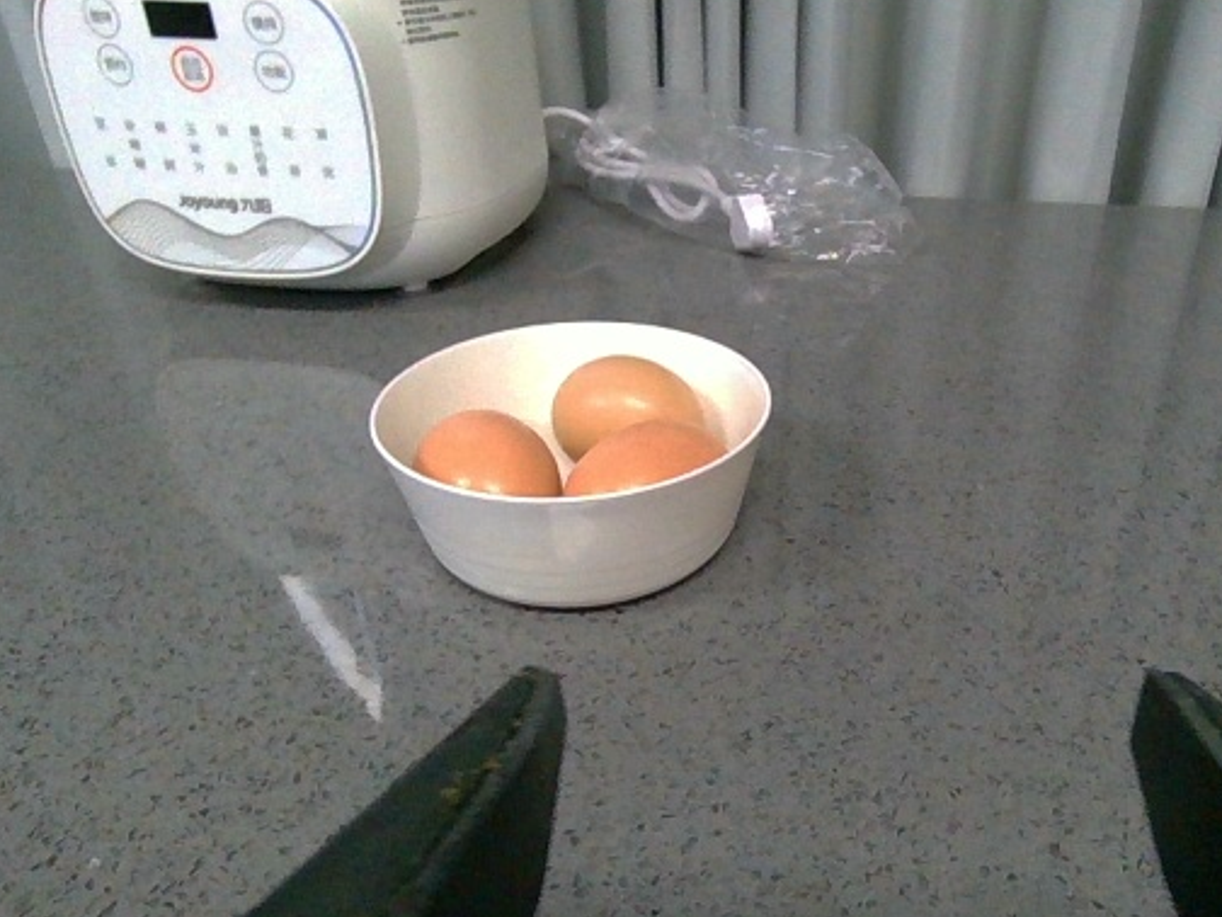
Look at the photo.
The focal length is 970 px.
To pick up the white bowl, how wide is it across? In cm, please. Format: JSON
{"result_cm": 9.7}
